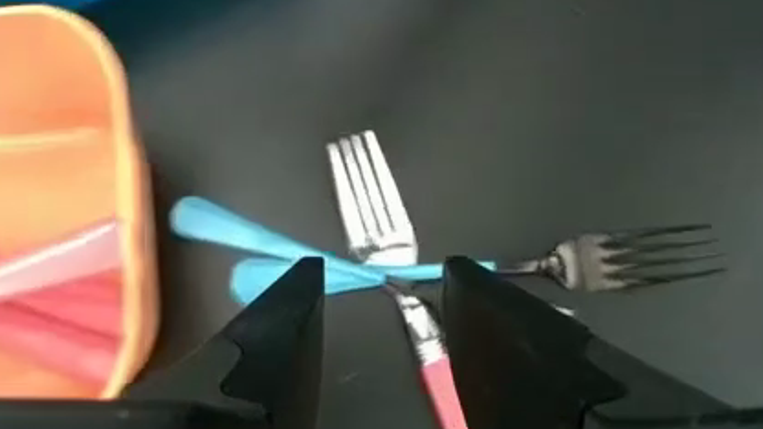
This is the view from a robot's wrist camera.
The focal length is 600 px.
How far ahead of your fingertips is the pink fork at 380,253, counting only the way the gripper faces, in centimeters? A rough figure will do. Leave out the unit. 14
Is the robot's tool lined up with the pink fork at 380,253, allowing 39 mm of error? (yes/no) No
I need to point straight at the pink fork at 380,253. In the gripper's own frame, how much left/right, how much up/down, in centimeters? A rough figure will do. right 1 and down 6
